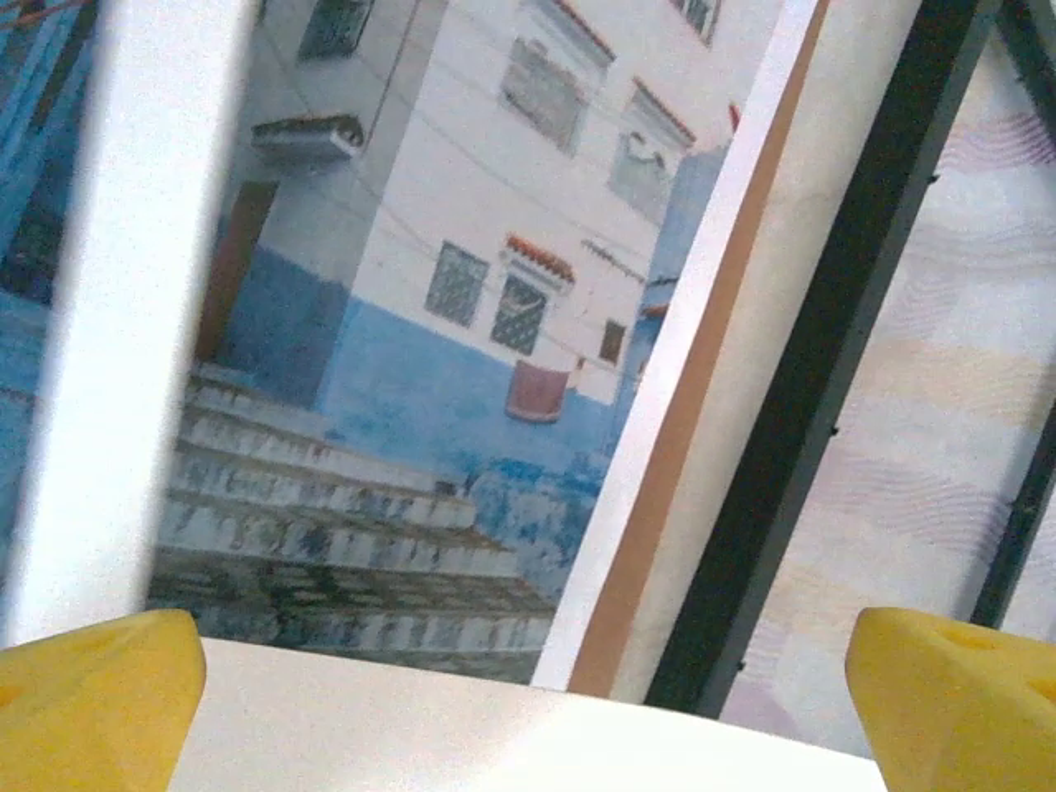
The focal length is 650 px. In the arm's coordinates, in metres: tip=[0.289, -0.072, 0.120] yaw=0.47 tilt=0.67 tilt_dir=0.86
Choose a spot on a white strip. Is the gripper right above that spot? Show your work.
White strip: at (167, 78)
Where the gripper would land: (298, 465)
Error right in the picture ≈ -0.021 m
Error up in the picture ≈ 0.093 m
Picture right, in the arm's axes = (cos(yaw), sin(yaw)) = (cos(0.47), sin(0.47)) = (0.892, 0.453)
Picture up, in the arm's axes = (-sin(yaw), cos(yaw)) = (-0.453, 0.892)
Move = error right × picture right + error up × picture up = -0.021 × (0.892, 0.453) + 0.093 × (-0.453, 0.892) = (-0.061, 0.073) m
Target = tip + move = (0.289, -0.072) + (-0.061, 0.073) = (0.228, 0.001) m
Distance to move = √((-0.061)² + 0.073²) = 0.095 m
Lined up (within 0.02 m)? 0.095 ≥ 0.02, so no
